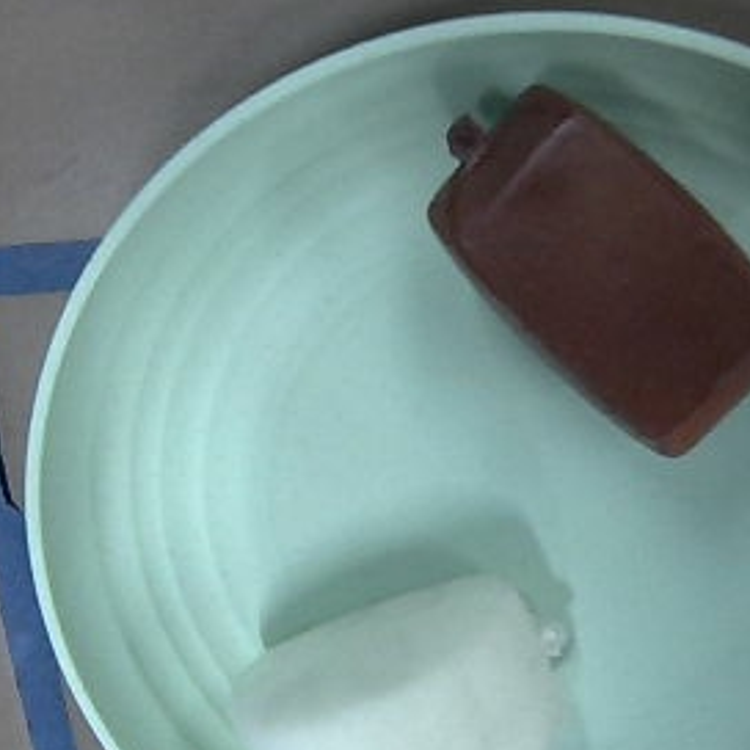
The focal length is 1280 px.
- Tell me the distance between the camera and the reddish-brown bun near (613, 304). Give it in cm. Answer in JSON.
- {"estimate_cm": 20.8}
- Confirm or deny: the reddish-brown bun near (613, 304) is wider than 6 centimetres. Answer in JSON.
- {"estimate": false}
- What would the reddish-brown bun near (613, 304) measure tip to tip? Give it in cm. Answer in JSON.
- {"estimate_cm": 6.5}
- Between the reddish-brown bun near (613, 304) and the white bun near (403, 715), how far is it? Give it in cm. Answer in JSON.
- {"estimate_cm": 8.4}
